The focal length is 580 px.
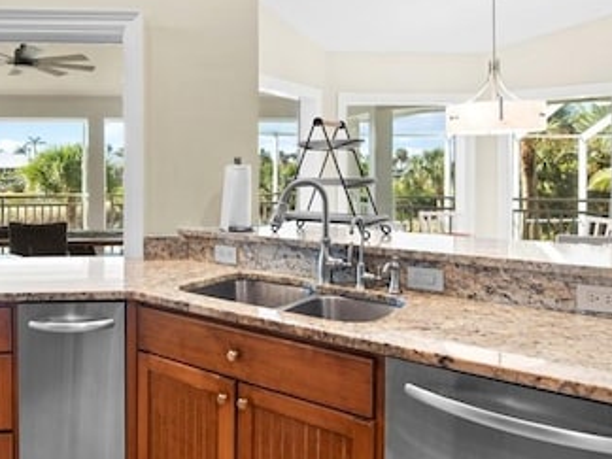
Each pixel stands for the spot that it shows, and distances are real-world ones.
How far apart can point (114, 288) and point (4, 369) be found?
481 millimetres

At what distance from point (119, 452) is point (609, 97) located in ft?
18.2

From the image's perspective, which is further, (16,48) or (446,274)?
(16,48)

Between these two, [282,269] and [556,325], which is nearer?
[556,325]

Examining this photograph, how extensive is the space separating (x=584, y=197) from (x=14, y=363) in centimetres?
590

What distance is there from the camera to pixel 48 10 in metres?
2.50

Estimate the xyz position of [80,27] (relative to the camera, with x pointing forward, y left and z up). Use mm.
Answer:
(2557, 1082, 972)

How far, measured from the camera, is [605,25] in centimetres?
580

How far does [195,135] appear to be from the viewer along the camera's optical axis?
2784 millimetres

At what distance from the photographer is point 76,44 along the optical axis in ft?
8.69

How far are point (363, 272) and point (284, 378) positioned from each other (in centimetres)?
59

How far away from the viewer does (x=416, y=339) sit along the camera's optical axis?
1.62 meters

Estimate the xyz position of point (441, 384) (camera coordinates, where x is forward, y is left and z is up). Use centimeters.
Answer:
(153, -30, -36)

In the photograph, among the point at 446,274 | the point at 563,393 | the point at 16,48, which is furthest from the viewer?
the point at 16,48

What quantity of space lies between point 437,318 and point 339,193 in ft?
14.2

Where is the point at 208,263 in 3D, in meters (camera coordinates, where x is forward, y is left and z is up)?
(2.73, 0.47, -0.16)

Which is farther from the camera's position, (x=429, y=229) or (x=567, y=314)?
(x=429, y=229)

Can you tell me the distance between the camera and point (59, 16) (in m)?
2.51

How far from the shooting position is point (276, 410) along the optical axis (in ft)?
5.83

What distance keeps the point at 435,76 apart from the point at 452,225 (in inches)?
64.1

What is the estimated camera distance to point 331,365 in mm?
1667

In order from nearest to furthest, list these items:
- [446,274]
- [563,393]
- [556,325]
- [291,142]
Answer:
1. [563,393]
2. [556,325]
3. [446,274]
4. [291,142]

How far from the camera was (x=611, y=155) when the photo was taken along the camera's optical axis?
6.13 metres
